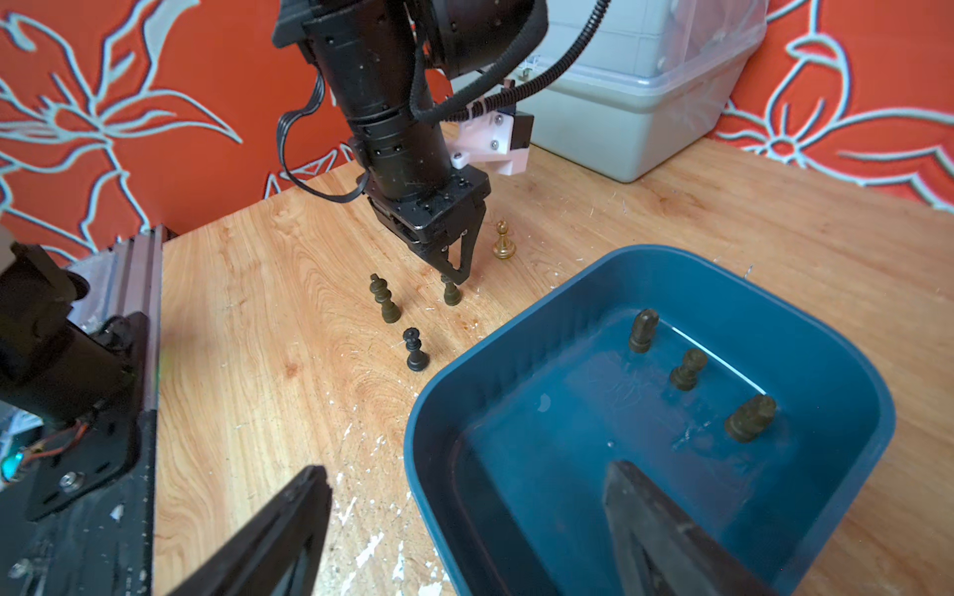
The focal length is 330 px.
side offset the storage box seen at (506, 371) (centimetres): right: 2.8
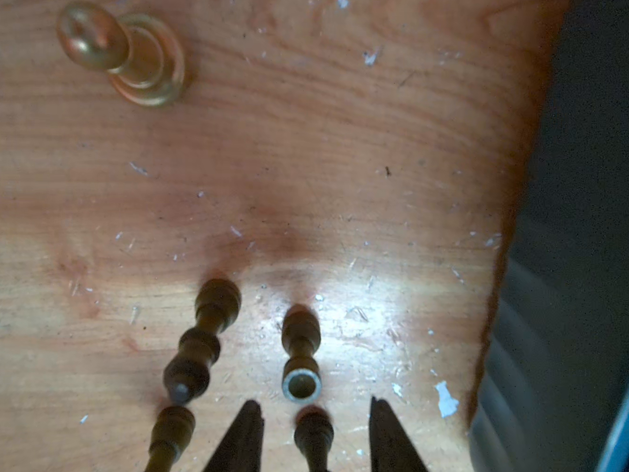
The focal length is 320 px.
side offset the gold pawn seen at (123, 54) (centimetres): left: 4.5
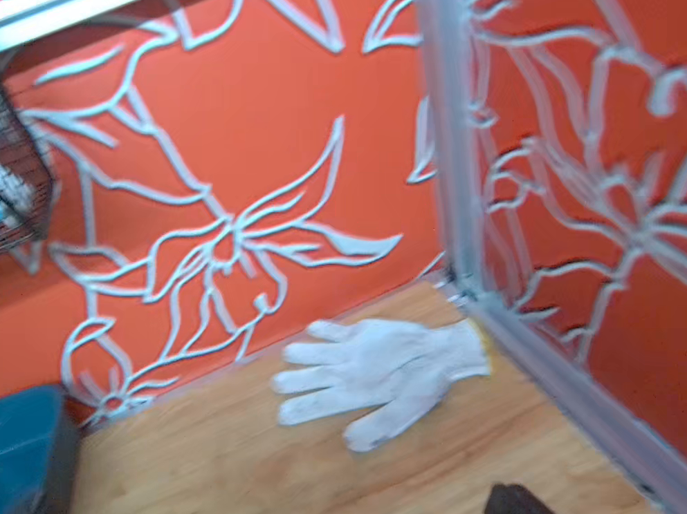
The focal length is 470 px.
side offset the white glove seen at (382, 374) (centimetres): right: 10.3
